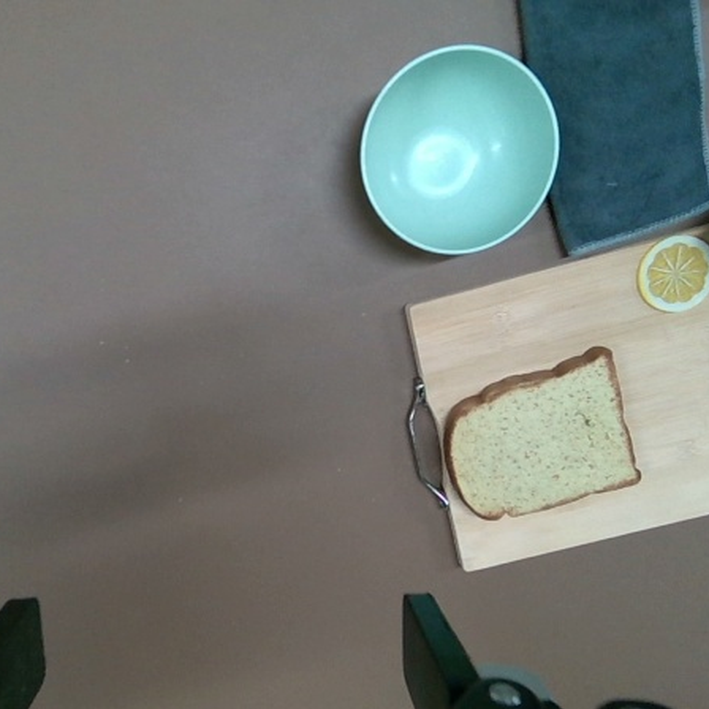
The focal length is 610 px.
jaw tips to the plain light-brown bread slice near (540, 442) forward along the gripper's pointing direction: 32cm.
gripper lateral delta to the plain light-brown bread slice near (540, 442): Right by 23cm.
